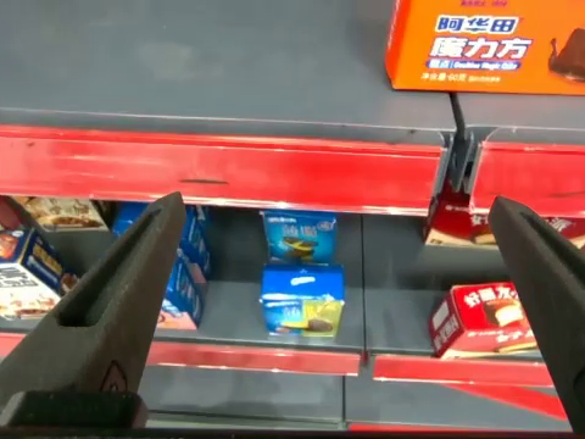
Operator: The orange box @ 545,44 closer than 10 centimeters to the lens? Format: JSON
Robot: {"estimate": false}
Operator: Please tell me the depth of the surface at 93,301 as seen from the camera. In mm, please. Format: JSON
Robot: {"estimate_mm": 86}
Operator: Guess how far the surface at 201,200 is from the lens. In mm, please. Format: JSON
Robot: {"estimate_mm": 232}
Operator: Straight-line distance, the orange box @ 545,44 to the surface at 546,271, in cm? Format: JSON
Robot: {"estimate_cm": 15.7}
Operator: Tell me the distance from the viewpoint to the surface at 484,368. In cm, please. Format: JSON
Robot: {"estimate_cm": 53.3}
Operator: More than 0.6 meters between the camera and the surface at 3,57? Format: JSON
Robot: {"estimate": false}
